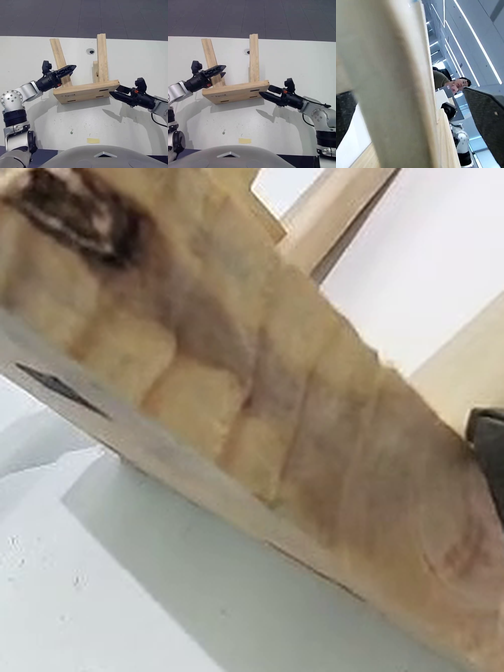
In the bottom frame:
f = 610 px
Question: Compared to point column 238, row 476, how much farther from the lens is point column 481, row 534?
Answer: Point column 481, row 534 sits 2.4 cm further back.

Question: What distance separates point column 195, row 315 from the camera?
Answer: That's 8.0 cm.

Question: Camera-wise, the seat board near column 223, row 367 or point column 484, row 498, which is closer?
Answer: The seat board near column 223, row 367 is closest.

